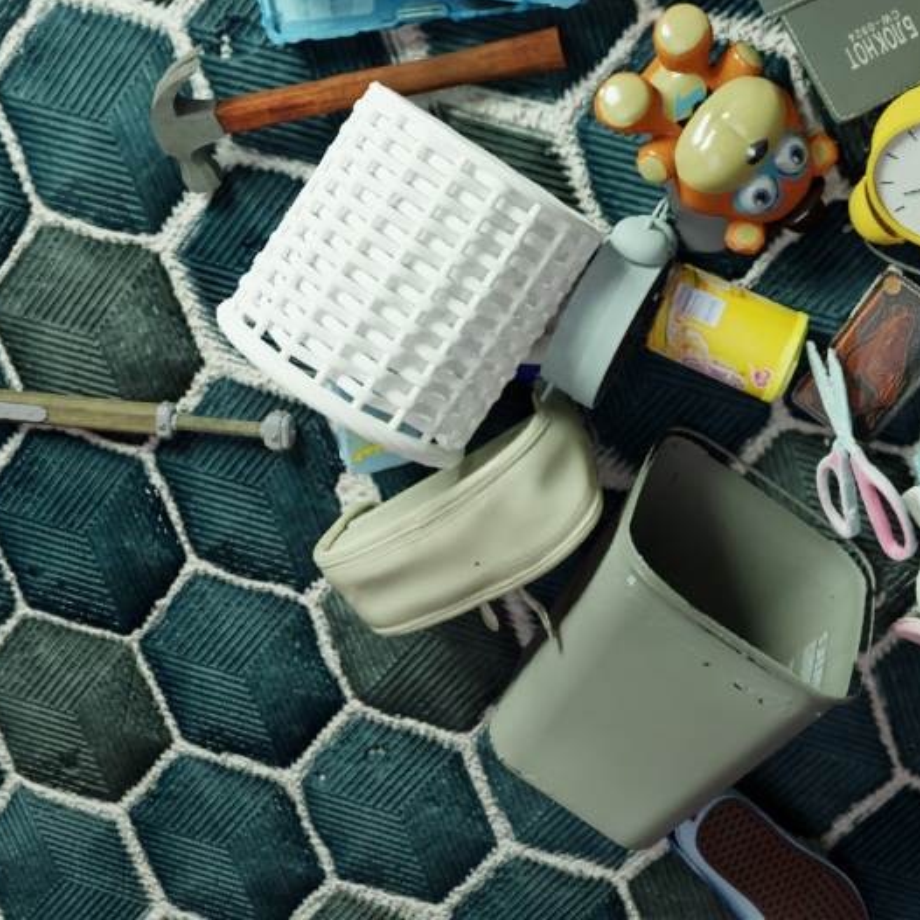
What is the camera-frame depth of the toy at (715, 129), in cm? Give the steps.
Edge pixels: (653, 29), (812, 215)
Physical size across the line of sight ≈ 16.3 cm
Size in pixels = √((812 - 653)² + (215 - 29)²) = 245 px
Focal length ≈ 1600 px
Distance from the camera = focal length · physical size / size in pixels = 1600 · 16.3 / 245 = 106.4 cm
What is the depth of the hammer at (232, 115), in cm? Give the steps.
Edge pixels: (176, 163), (557, 29)
Physical size across the line of sight ≈ 28.4 cm
Size in pixels = √((557 - 176)² + (163 - 29)²) = 404 px
Distance from the camera = focal length · physical size / size in pixels = 1600 · 28.4 / 404 = 112.5 cm
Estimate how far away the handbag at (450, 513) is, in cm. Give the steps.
Edge pixels: (339, 596), (593, 446)
Physical size across the line of sight ≈ 21.1 cm
Size in pixels = √((593 - 339)² + (596 - 446)²) = 295 px
Distance from the camera = focal length · physical size / size in pixels = 1600 · 21.1 / 295 = 114.4 cm
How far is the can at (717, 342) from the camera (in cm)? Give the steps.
Edge pixels: (658, 304), (799, 364)
Physical size across the line of sight ≈ 10.7 cm
Size in pixels = √((799 - 658)² + (364 - 304)²) = 153 px
Distance from the camera = focal length · physical size / size in pixels = 1600 · 10.7 / 153 = 111.9 cm
